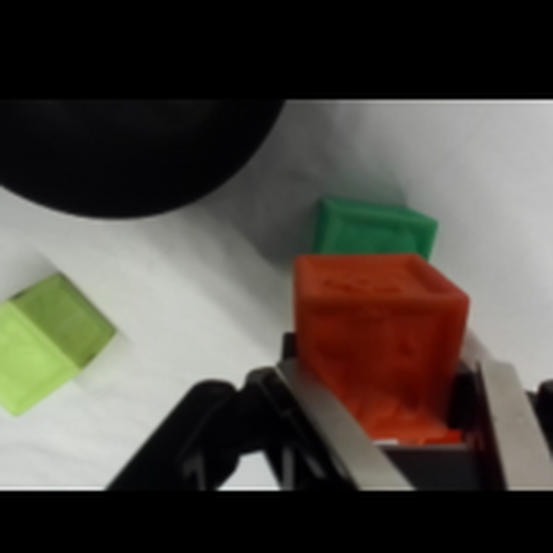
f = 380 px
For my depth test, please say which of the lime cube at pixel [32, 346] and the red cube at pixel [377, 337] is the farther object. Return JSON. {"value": "lime cube"}
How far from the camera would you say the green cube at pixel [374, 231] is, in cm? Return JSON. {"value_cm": 18.6}
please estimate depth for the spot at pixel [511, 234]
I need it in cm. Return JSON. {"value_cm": 24.0}
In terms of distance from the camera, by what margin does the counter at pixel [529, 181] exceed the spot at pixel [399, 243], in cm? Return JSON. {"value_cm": 4.3}
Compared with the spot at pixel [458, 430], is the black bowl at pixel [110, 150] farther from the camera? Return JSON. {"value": true}
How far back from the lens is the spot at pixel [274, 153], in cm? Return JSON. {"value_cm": 23.1}
